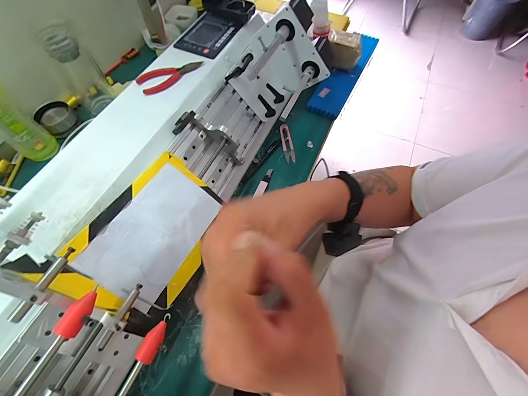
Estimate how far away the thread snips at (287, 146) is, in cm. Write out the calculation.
Opposite edges: (284, 123), (293, 164)
Actual span parallel to the image plane ≈ 9.0 cm
Span in pixels = sqrt((293 - 284)^2 + (164 - 123)^2) = 42 px
Focal length ≈ 250 px
Distance from the camera = focal length * actual span / span in pixels = 250 * 9.0 / 42 = 53.6 cm
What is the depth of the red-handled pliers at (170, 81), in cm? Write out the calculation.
Opposite edges: (137, 84), (203, 62)
Actual span parallel to the image plane ≈ 12.6 cm
Span in pixels = sqrt((203 - 137)^2 + (84 - 62)^2) = 70 px
Distance from the camera = focal length * actual span / span in pixels = 250 * 12.6 / 70 = 45.0 cm
